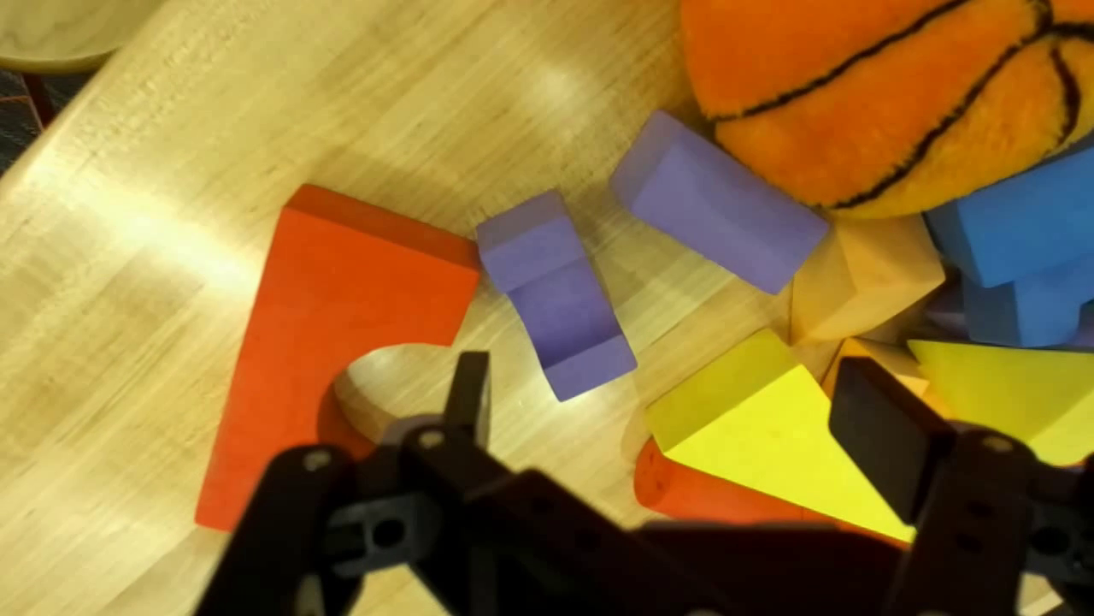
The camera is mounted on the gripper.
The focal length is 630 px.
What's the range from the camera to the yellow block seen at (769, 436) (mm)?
Looks like 287mm.

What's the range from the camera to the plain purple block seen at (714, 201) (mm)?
Looks like 233mm.

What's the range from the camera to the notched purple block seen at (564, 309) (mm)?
Looks like 263mm.

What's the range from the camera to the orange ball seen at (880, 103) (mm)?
Looks like 171mm.

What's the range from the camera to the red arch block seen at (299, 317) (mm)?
Looks like 236mm.

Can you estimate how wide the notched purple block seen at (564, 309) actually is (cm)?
3.6cm

